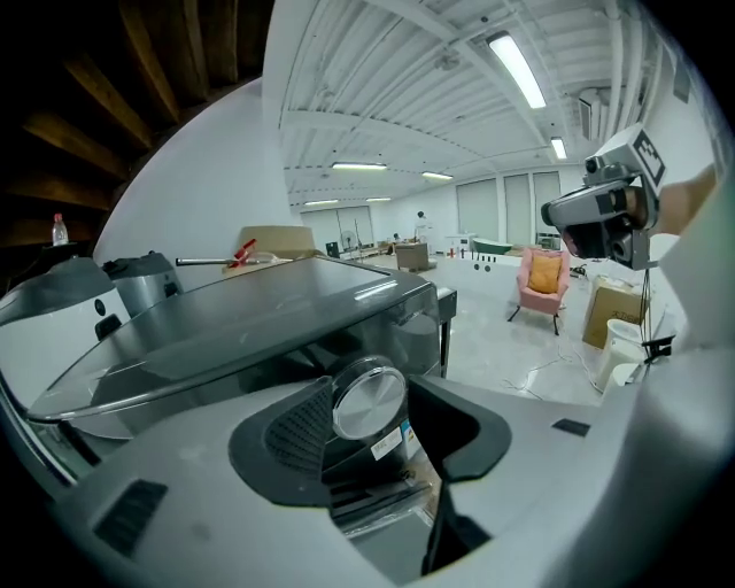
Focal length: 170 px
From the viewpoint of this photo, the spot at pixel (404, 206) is 5.11 metres away.
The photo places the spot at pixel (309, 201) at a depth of 4.57 metres.
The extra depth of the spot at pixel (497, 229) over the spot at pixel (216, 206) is 3.35 metres.
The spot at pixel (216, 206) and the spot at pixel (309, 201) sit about 4.17 metres from each other.
